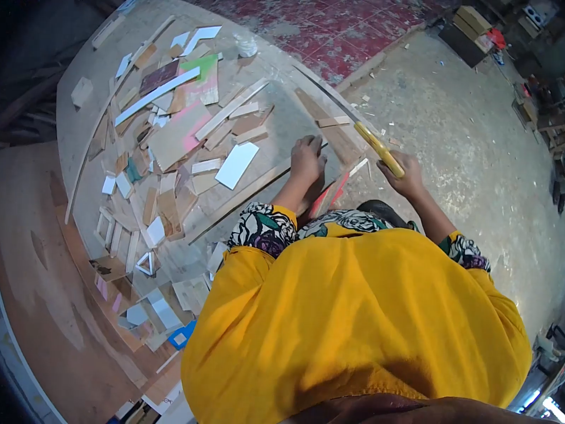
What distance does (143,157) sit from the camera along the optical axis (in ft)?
1.979

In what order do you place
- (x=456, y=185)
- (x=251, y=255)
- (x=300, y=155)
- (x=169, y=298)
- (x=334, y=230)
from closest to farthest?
1. (x=251, y=255)
2. (x=334, y=230)
3. (x=300, y=155)
4. (x=169, y=298)
5. (x=456, y=185)

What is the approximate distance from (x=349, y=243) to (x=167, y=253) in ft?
1.857

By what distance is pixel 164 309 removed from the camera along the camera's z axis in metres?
0.615

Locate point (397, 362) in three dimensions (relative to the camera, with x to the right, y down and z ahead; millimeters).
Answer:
(93, 125, 129)

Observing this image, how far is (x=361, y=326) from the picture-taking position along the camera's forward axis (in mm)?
168

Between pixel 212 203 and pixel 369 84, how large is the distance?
1282mm

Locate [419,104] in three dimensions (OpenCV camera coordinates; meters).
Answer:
(0.940, -0.776, 1.167)

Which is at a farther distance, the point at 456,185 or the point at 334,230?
the point at 456,185

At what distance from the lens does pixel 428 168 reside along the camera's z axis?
1186mm

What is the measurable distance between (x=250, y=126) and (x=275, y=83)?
0.162m

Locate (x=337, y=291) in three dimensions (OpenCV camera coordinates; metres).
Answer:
(0.056, 0.081, 0.207)

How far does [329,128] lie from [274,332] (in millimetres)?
523

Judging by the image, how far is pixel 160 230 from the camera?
600mm

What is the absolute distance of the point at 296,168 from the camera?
0.498 metres

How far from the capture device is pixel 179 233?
0.597 meters

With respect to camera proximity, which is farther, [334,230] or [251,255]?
[334,230]

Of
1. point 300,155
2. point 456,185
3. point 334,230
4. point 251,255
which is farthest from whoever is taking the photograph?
point 456,185

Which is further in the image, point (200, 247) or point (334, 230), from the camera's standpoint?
point (200, 247)

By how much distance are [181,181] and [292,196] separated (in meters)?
0.367

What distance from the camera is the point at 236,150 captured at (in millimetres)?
588

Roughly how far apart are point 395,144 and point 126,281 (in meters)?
1.595

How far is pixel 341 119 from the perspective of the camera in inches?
21.74
